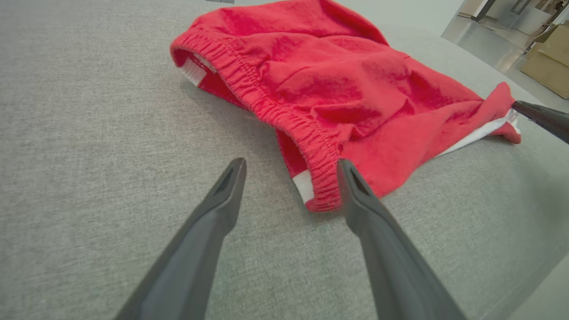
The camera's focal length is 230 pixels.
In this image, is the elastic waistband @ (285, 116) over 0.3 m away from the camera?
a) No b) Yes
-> a)
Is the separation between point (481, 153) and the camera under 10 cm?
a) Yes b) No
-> b)
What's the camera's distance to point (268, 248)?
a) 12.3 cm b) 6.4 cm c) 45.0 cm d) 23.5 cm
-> a)
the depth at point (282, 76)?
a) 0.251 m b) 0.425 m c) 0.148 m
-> c)
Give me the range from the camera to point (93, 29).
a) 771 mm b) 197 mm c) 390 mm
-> b)
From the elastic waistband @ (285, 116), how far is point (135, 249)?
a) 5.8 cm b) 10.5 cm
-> b)
